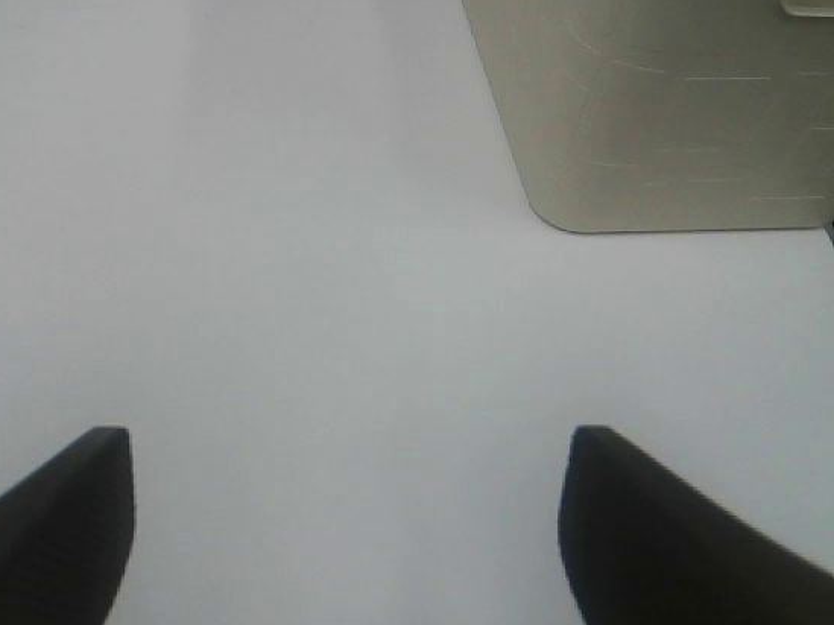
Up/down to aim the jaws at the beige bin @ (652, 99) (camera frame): up
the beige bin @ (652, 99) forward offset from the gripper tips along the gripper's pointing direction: 29.5 cm
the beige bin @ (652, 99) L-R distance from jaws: 16.2 cm right
